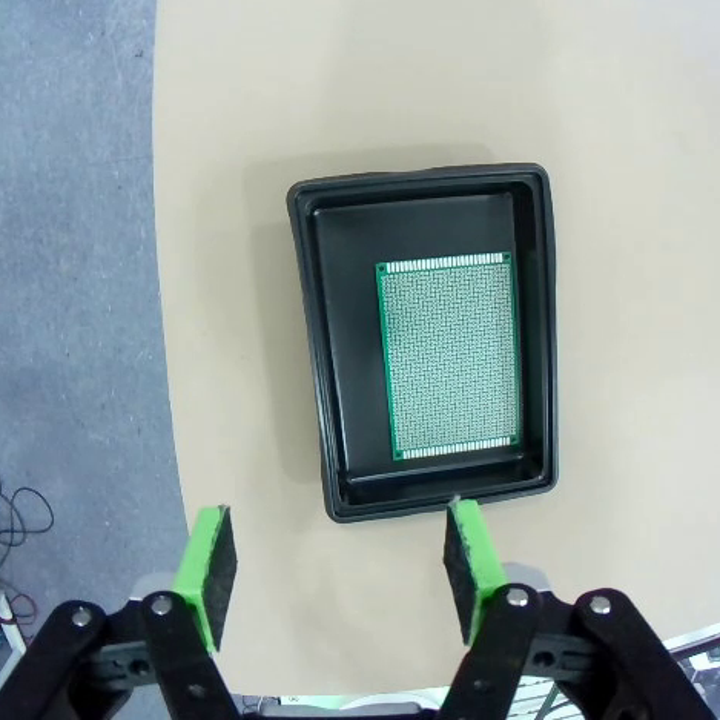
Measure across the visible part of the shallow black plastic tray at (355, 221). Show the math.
Real size ~ 13.3 cm
Edge pixels: (311, 353), (553, 322)
Size in pixels = sqrt((553 - 311)**2 + (353 - 322)**2) = 244 px
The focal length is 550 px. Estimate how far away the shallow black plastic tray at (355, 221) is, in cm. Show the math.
Depth = focal length * real size / size in pixels = 550 * 13.3 / 244 = 30.0 cm
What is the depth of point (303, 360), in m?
0.320
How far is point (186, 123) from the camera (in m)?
0.285
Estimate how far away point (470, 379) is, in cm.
32.3
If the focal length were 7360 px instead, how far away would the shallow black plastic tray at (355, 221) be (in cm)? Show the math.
Depth = focal length * real size / size in pixels = 7360 * 13.3 / 244 = 401.2 cm
